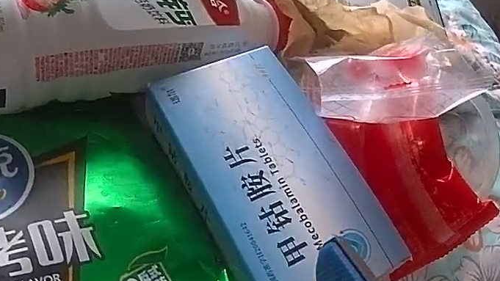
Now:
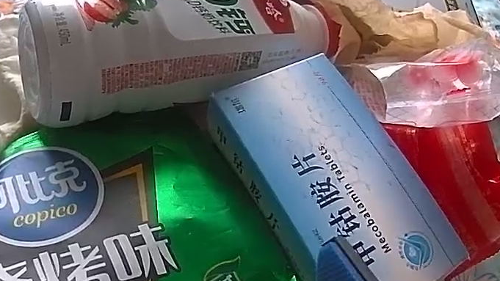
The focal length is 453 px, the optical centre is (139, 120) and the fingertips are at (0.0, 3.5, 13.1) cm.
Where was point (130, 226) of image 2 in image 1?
[55, 212]
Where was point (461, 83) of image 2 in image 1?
[403, 77]
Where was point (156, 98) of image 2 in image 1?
[93, 87]
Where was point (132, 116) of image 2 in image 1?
[71, 105]
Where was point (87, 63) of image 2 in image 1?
[21, 51]
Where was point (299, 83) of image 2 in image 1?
[239, 75]
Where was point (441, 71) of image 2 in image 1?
[383, 65]
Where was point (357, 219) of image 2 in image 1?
[289, 213]
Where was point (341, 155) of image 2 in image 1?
[276, 148]
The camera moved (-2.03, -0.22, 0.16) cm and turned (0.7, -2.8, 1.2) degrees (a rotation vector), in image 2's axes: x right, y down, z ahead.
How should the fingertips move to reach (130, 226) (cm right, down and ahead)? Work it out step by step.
In image 1: (55, 212)
Lens distortion: small
With the camera's turn undone = (55, 212) rotated by (-0.7, 2.8, -1.2) degrees = (80, 219)
Shift in x = 80 − 130 = -50 px
Pixels from centre = 80 − 139 = -59 px
Depth = (focal length × move right − pixels from centre × move ahead) ÷ shift = (453 × (-2.03) − (-59) × 0.16) ÷ (-50) = (-919.59 − (-9.44)) ÷ (-50) = -910.15 ÷ (-50) = 18.2 cm
Right of the camera = (x − centre x) × depth ÷ focal length = (130 − 139) × 18.2 ÷ 453 = -0.4 cm
Down from the camera = (y − centre y) × depth ÷ focal length = (226 − 120) × 18.2 ÷ 453 = 4.3 cm
Offset = (right, down, depth) − fingertips = (-0.4, 4.3, 18.2) − (0.0, 3.5, 13.1) = (-0.4, 0.8, 5.1) cm
Between the fingers? no
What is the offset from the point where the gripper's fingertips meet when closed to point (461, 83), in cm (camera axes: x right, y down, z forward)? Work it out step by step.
In image 1: (403, 77)
Lens distortion: too large to triangulate
Depth by eye ≈ 15.1 cm
Right of the camera ≈ 13.2 cm
Down from the camera ≈ -1.5 cm
Offset = (right, down, depth) − fingertips = (13.2, -1.5, 15.1) − (0.0, 3.5, 13.1) = (13.2, -5.0, 2.0) cm
Between the fingers? no
